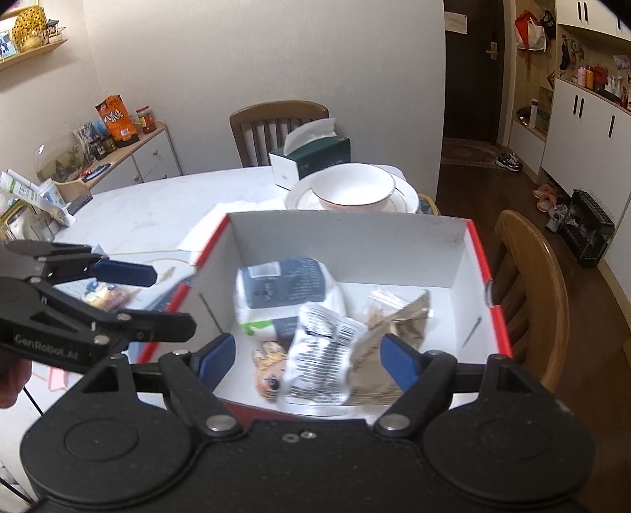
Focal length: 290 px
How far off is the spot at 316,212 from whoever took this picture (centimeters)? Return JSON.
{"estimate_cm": 31.1}

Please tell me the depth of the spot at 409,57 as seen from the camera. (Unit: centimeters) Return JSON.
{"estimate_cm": 89.2}

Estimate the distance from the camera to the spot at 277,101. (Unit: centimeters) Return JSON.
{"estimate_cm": 108.2}

